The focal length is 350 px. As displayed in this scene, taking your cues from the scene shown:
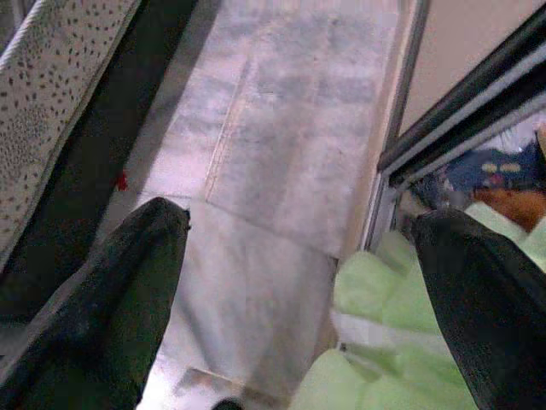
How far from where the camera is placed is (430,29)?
0.588 meters

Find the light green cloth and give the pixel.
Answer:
(376, 299)

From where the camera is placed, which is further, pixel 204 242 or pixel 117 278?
pixel 204 242

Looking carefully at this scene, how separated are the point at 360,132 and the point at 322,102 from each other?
0.106 meters

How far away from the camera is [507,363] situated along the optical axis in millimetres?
66

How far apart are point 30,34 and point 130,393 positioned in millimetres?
461

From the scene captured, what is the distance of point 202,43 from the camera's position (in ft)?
2.481

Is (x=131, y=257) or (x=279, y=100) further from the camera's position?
(x=279, y=100)

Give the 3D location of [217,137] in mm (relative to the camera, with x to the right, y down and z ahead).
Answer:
(-114, -130, 714)

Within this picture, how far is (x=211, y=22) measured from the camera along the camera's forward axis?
767 mm

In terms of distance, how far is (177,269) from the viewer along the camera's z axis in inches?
3.79

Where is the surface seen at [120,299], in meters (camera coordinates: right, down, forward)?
(-0.028, 0.018, 0.063)

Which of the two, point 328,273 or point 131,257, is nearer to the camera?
point 131,257

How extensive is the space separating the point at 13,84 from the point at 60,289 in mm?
429

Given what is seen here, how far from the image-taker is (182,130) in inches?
28.00

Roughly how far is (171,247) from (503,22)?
429 millimetres

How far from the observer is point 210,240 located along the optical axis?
0.669 m

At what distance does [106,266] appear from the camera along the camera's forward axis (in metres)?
0.066
